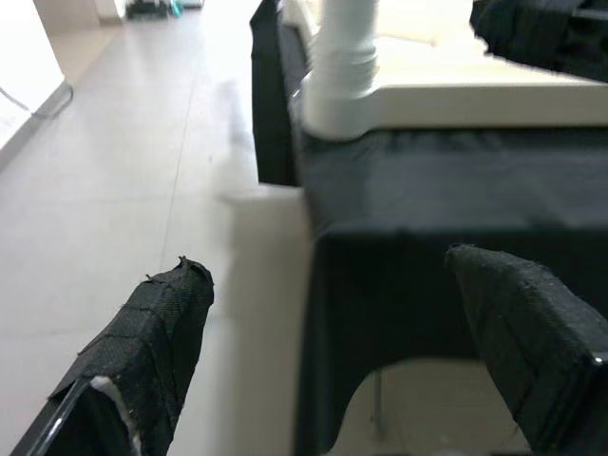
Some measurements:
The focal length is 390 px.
Operator: how far between the surface at x=505, y=312 and the corner socket seen at x=338, y=98
A: 0.202 m
B: 0.130 m
Robot: A
Operator: how far between the surface at x=428, y=237 and the surface at x=377, y=122
A: 0.059 m
B: 0.106 m
C: 0.192 m
Robot: B
Operator: how far between the surface at x=508, y=221 and the surface at x=541, y=235
Use meters.
Robot: 0.019 m
Operator: how far between the surface at x=401, y=190 and the surface at x=387, y=124
A: 0.071 m
B: 0.042 m
Robot: A
Operator: Please identify which of the corner socket seen at x=338, y=98 and the surface at x=541, y=235 is nearest the camera.
A: the corner socket seen at x=338, y=98
B: the surface at x=541, y=235
Robot: B
Operator: Need depth of the surface at x=401, y=190 from the camera.
A: 0.163 m
B: 0.333 m
C: 0.233 m
D: 0.114 m
Robot: C
Operator: is the surface at x=505, y=312 behind the surface at x=508, y=221 depth-wise
A: Yes
B: No
Robot: B
